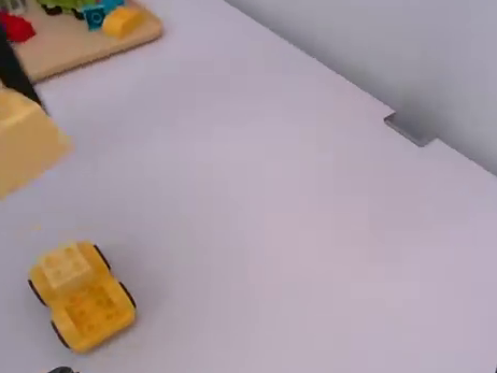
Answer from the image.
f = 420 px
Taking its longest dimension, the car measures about 9 cm.
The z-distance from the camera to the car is 34 cm.
